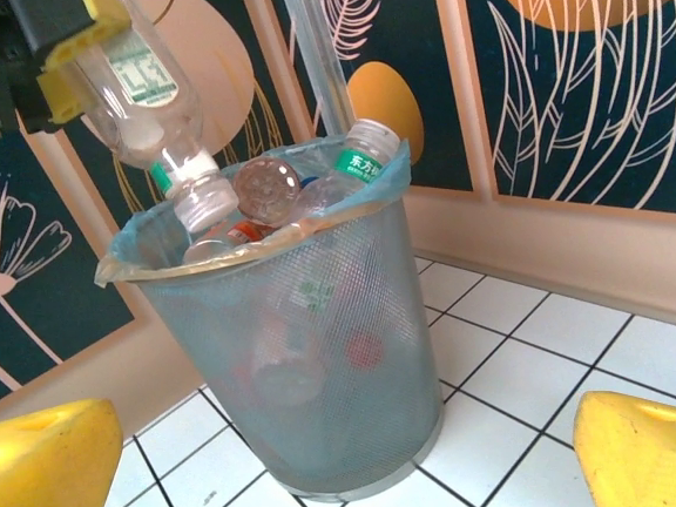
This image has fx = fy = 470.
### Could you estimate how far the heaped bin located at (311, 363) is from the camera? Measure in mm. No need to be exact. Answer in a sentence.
It's about 346 mm away.

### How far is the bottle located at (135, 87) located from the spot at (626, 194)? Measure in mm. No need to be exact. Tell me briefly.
Just about 501 mm.

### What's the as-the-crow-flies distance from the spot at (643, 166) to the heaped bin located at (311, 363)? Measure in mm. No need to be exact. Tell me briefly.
Just about 405 mm.

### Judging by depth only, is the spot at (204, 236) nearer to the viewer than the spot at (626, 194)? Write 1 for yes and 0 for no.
1

